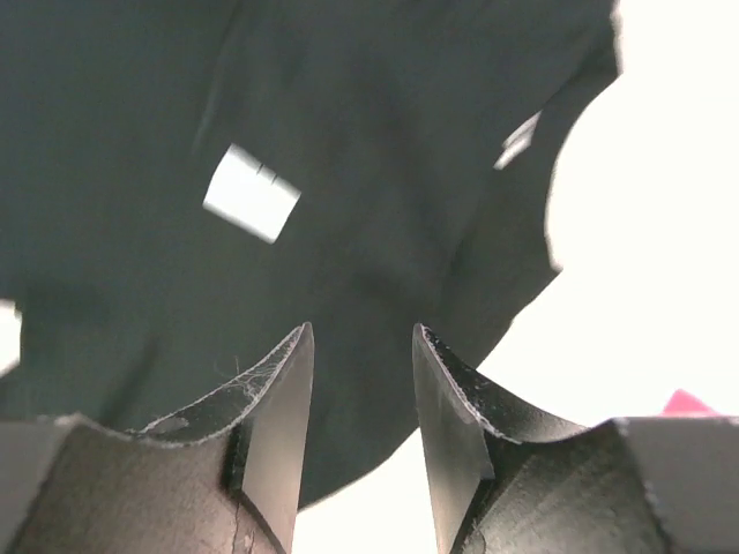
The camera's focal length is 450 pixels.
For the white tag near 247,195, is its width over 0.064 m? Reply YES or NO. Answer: NO
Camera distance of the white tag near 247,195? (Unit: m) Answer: 0.267 m
